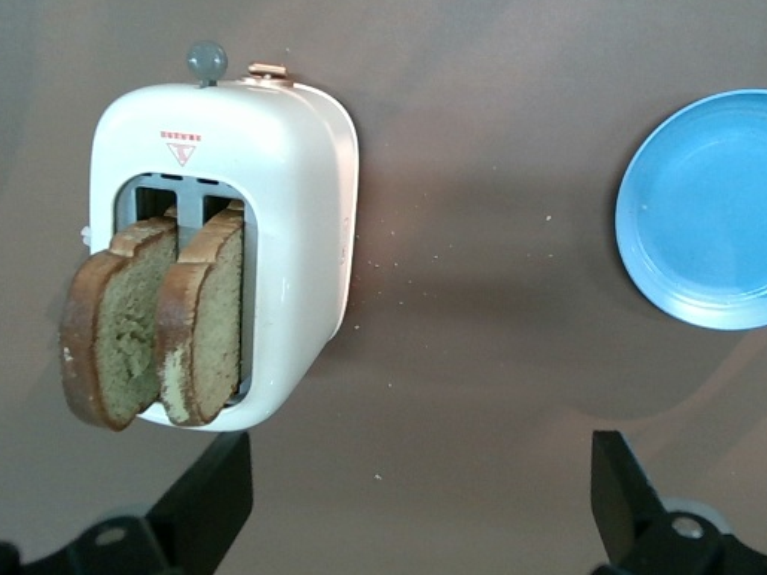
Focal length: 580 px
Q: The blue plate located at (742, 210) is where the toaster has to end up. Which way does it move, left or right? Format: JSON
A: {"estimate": "right"}
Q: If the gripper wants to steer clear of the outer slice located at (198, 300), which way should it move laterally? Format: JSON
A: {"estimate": "right"}
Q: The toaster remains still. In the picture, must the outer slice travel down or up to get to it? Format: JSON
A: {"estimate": "up"}
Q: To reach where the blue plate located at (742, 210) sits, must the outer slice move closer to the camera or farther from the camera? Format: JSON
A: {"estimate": "farther"}
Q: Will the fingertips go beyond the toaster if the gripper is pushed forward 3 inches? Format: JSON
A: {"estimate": false}
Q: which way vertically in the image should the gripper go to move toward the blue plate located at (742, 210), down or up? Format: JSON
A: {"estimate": "up"}
